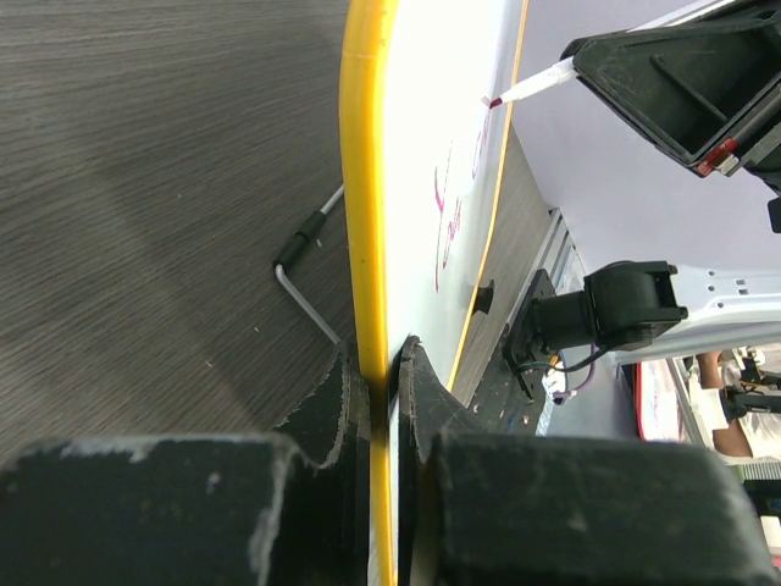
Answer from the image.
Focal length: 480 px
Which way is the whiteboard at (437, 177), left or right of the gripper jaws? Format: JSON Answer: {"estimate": "right"}
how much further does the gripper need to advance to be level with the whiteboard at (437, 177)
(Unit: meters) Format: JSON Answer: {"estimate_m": 0.031}
